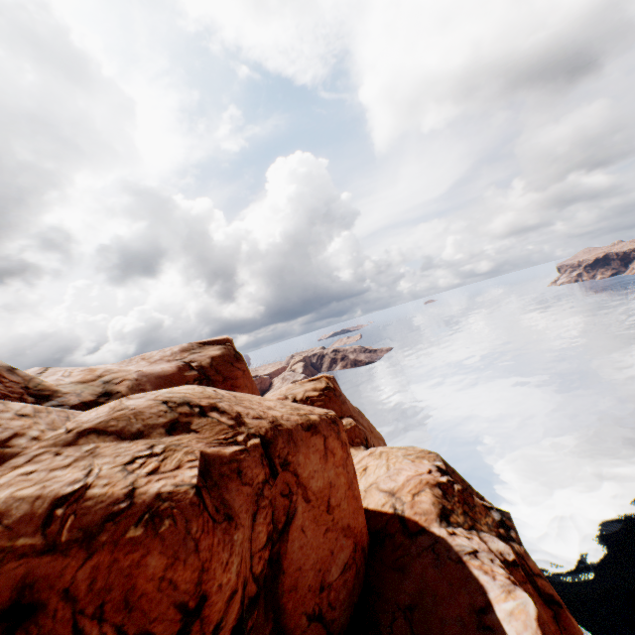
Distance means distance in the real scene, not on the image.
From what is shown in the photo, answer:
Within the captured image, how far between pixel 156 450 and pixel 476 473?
152 feet

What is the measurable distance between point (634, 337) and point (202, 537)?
10131 cm

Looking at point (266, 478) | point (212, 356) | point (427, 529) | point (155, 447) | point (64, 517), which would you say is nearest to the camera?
point (64, 517)

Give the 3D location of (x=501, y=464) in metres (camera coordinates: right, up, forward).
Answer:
(25.61, -20.51, 44.19)

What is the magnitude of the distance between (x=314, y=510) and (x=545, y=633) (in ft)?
31.8

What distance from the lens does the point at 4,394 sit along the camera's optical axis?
12445mm

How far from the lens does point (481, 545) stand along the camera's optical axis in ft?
52.9

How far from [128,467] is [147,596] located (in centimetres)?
344

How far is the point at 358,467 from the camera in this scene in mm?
24469

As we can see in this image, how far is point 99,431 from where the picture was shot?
11.3m

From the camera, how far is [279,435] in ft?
48.4

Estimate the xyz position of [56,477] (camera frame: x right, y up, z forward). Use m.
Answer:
(-7.35, -4.50, 8.92)

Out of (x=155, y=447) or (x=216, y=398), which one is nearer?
(x=155, y=447)

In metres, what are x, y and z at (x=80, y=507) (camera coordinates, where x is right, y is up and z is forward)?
(-6.14, -4.93, 8.23)

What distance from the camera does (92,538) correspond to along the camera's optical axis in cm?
773

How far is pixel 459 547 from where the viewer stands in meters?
15.9

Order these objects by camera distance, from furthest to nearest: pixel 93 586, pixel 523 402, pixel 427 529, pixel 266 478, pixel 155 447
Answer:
pixel 523 402
pixel 427 529
pixel 266 478
pixel 155 447
pixel 93 586

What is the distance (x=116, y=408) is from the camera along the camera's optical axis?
42.0 feet

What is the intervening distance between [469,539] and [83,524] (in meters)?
17.4

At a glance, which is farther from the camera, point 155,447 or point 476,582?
point 476,582

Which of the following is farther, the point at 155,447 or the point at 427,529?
the point at 427,529

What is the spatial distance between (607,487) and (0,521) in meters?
49.9

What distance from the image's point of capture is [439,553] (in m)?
16.0
